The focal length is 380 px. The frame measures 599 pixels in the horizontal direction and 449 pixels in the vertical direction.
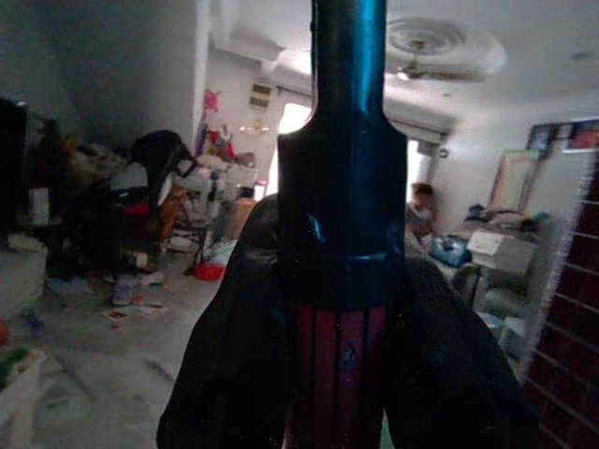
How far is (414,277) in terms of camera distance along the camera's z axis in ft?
0.227

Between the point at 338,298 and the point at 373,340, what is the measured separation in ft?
0.035

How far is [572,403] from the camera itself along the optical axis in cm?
54.9

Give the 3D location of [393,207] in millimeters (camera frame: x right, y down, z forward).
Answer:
(16, -3, 66)

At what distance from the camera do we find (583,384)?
540mm

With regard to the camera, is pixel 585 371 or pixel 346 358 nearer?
pixel 346 358

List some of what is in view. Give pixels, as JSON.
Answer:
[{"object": "person", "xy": [421, 210]}]

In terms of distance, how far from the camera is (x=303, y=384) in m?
0.070

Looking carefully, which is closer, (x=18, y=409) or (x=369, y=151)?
(x=369, y=151)

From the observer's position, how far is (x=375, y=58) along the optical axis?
64 millimetres

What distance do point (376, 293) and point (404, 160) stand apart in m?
0.024

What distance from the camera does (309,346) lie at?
0.223ft

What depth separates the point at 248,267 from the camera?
0.070 meters

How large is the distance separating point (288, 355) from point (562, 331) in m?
0.680

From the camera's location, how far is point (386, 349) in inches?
2.71

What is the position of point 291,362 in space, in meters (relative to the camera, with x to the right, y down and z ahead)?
(-0.002, 0.025, 0.069)

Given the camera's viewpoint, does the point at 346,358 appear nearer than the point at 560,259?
Yes
